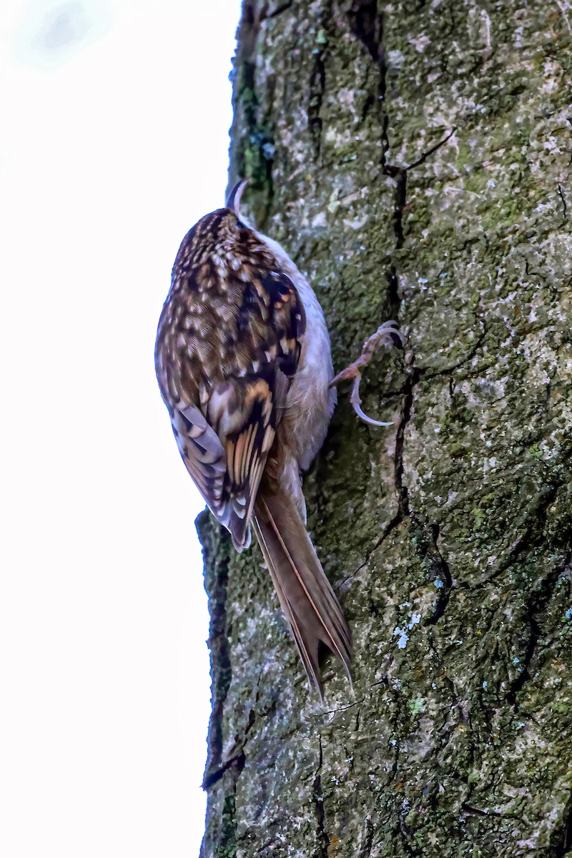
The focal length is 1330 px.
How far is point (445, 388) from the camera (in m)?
0.267
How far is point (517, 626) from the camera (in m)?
0.243
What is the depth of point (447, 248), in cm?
27.6
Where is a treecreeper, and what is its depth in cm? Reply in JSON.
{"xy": [258, 405], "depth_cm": 30.5}
